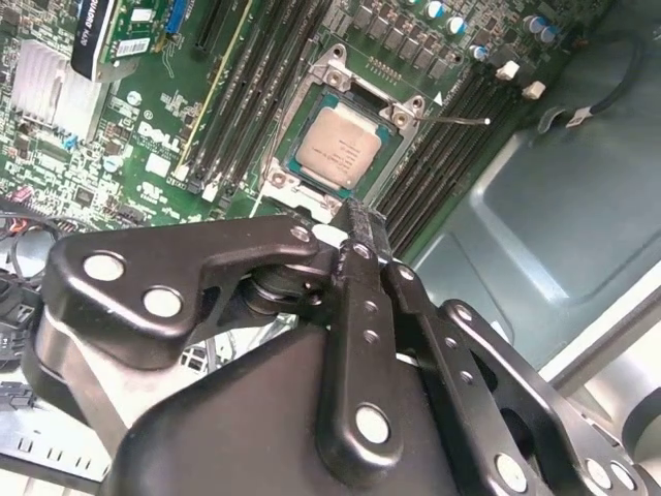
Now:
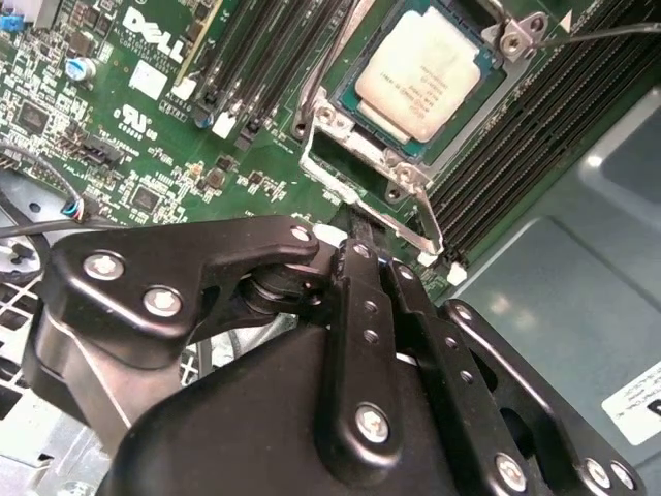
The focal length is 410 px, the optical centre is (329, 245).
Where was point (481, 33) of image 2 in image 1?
[379, 113]
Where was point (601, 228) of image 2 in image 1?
[475, 241]
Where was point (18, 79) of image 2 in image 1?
[73, 172]
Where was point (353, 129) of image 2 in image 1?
[300, 184]
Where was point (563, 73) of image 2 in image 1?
[444, 132]
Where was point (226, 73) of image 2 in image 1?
[209, 156]
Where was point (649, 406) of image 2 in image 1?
hidden
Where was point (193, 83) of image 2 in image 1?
[187, 168]
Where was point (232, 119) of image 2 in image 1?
[216, 187]
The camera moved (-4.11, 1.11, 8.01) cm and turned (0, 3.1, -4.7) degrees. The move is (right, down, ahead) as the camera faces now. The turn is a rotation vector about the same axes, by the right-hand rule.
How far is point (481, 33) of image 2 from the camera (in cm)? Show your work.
In image 1: (379, 113)
Lens distortion: small
Without the rotation = (379, 113) rotated by (0, -3.1, 4.7) degrees = (367, 117)
Parallax in x = 367 - 481 = -114 px
Pixels from centre = 367 - 329 = 38 px
Depth = (focal length × move right - pixels from centre × move ahead) / parallax = (410 × (-4.11) - 38 × 8.01) / (-114) = (-1685.1 - 304.38) / (-114) = -1989.48 / (-114) = 17.5 cm
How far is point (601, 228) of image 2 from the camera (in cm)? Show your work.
In image 1: (475, 241)
Lens distortion: small
Without the rotation = (475, 241) rotated by (0, -3.1, 4.7) degrees = (450, 252)
Parallax in x = 450 - 601 = -151 px
Pixels from centre = 450 - 329 = 121 px
Depth = (focal length × move right - pixels from centre × move ahead) / parallax = (410 × (-4.11) - 121 × 8.01) / (-151) = (-1685.1 - 969.21) / (-151) = -2654.31 / (-151) = 17.6 cm
